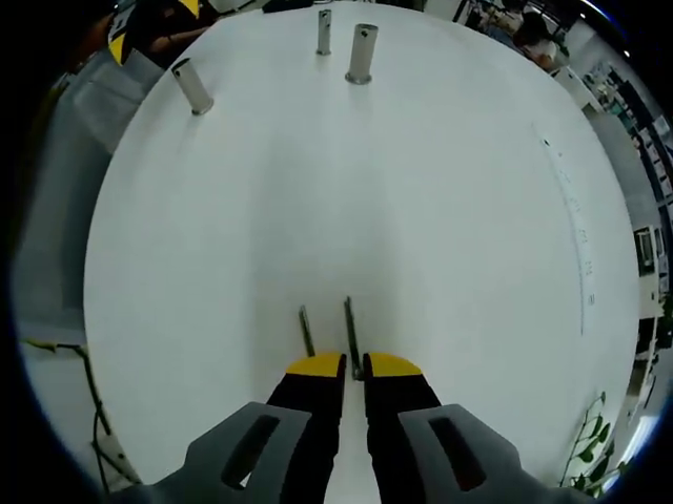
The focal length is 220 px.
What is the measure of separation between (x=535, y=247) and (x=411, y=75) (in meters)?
0.221

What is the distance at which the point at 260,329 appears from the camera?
0.121 metres

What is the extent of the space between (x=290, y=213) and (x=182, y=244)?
0.083 m

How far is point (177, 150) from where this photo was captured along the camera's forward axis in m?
0.142

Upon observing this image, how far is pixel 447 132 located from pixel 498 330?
17.0 centimetres

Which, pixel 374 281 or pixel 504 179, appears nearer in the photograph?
pixel 374 281

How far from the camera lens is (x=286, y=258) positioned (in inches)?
5.14

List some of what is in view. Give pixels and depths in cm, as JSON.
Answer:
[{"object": "spare", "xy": [306, 331], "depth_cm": 12.3}]

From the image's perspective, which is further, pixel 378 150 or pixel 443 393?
pixel 378 150

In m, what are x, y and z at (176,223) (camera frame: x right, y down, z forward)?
(-0.126, -0.025, 0.129)

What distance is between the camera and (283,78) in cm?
16.5

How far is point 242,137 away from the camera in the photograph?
14.7 centimetres

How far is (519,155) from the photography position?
16.9 cm

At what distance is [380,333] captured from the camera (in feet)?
0.413

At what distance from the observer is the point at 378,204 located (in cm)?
14.2

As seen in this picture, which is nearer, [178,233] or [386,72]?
[178,233]

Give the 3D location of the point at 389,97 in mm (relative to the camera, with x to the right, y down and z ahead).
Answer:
(41, -149, 166)

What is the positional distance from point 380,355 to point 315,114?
0.590 feet
